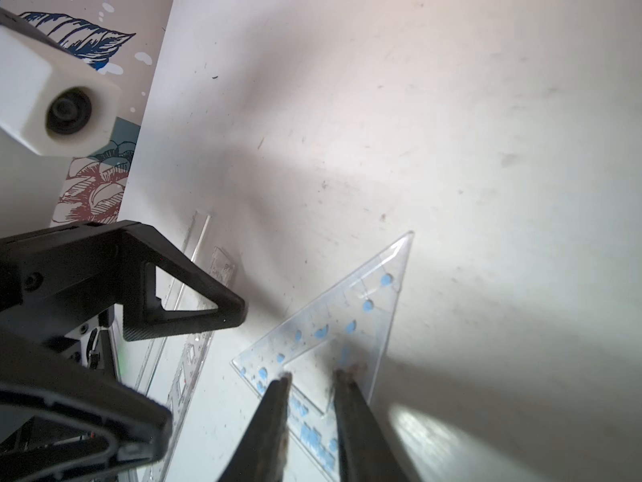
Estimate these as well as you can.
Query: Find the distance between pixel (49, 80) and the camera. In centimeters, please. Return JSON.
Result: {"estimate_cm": 7.6}
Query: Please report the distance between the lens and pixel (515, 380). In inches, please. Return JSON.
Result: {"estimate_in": 2.7}
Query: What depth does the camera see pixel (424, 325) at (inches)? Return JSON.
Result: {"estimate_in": 3.4}
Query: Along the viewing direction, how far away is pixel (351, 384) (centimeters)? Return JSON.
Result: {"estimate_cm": 8.9}
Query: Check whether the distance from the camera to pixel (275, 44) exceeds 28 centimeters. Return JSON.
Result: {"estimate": false}
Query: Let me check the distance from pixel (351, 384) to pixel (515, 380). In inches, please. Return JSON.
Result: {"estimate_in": 1.8}
